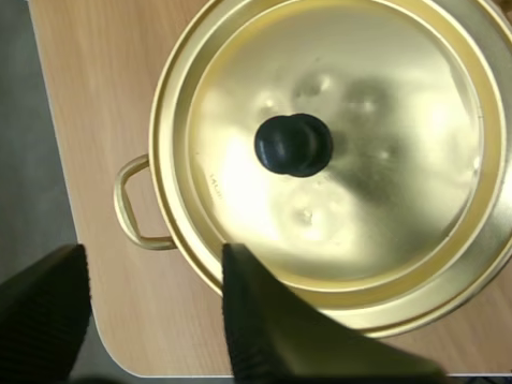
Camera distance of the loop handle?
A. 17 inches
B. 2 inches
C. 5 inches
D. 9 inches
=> D
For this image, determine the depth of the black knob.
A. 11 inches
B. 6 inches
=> B
